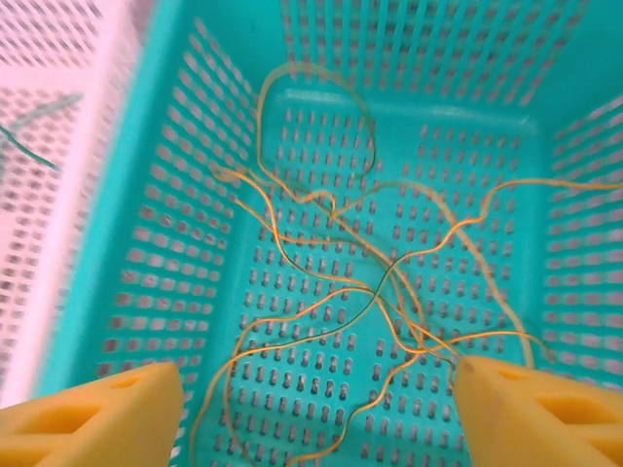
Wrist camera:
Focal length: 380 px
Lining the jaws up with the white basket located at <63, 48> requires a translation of 18.4 centimeters to the left and 7.8 centimeters up.
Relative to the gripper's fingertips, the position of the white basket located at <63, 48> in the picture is higher.
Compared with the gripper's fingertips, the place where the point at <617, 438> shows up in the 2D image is lower.
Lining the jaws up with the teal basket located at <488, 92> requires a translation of 11.6 centimeters to the right and 5.0 centimeters up.
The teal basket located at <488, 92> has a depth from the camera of 25.1 centimeters.
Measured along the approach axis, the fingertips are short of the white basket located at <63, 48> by 24.2 centimeters.
